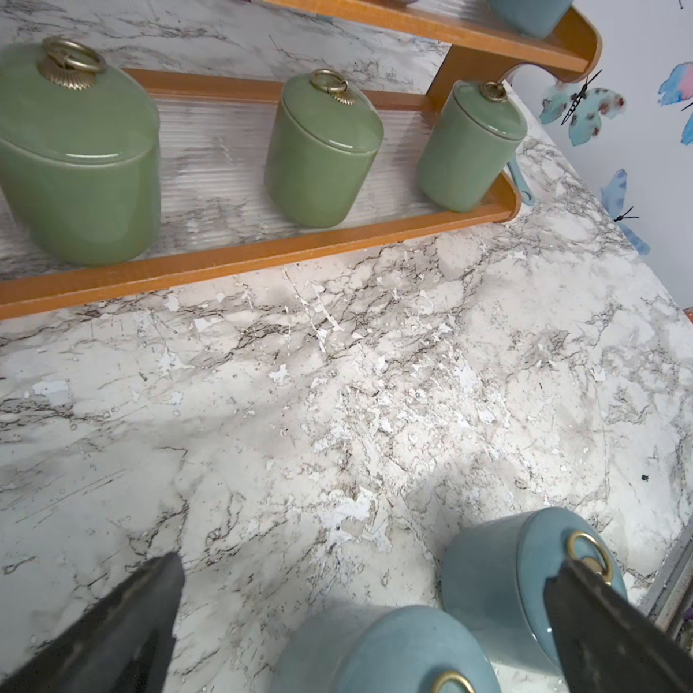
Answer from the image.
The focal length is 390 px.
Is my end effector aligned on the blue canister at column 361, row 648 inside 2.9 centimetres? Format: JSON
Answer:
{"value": false}
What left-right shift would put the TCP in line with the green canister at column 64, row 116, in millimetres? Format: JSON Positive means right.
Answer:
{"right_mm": -129}
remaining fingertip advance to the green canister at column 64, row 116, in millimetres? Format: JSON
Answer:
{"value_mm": 131}
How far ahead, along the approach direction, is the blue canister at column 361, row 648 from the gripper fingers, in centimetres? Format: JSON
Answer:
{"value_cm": 1.7}
